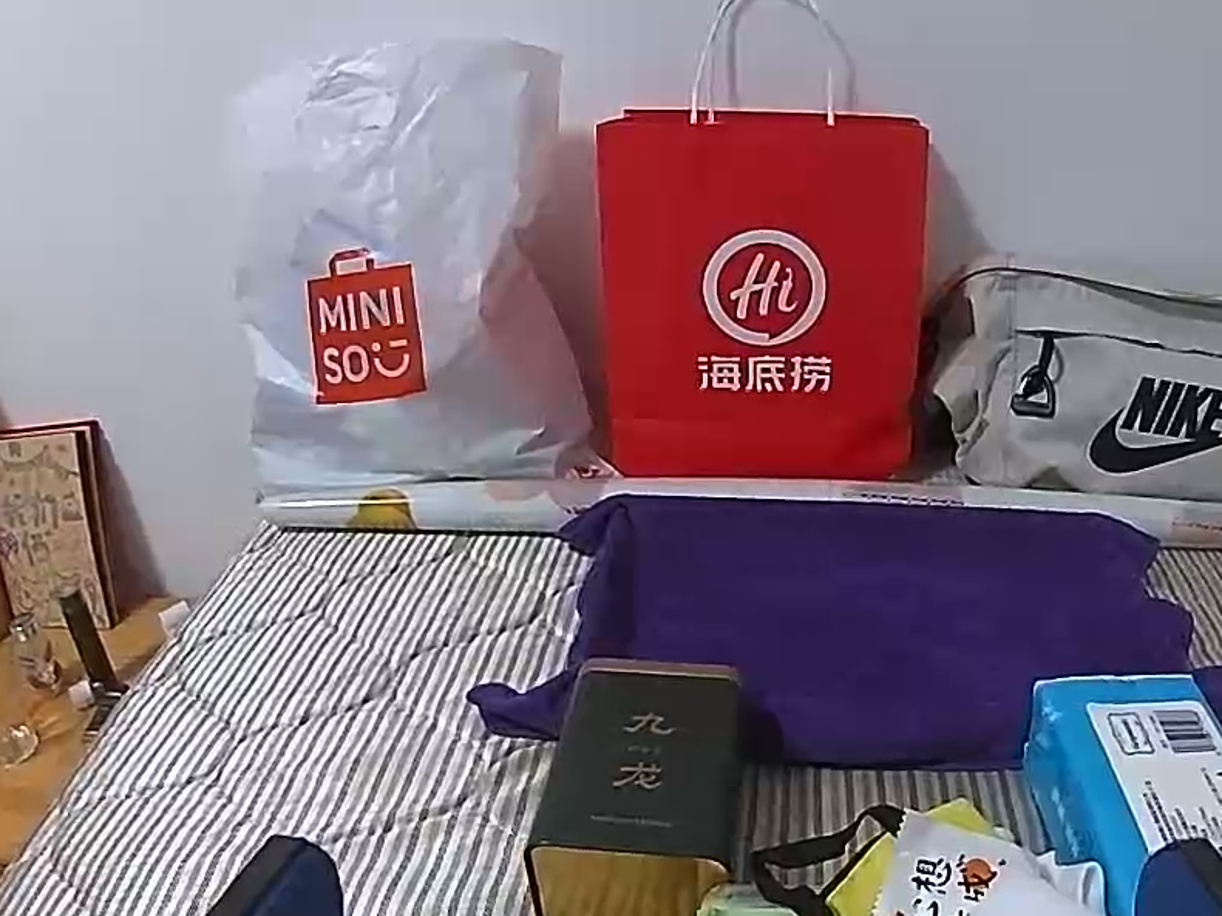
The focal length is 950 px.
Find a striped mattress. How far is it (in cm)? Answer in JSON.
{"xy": [388, 739], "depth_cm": 48.0}
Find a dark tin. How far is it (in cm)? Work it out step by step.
Pixel: (635, 785)
Opposite edges: (538, 801), (741, 812)
Size in the image = sqrt((741 - 538)^2 + (812 - 801)^2) = 203 px
Real size: about 8.1 cm
Depth = focal length * real size / size in the image = 950 * 8.1 / 203 = 37.9 cm
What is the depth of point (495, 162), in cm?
57.4
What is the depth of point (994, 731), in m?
0.458
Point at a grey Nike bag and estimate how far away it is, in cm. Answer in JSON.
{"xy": [1145, 414], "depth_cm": 65.1}
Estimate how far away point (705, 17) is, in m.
0.644
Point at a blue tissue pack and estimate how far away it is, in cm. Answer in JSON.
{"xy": [1160, 785], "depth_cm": 37.4}
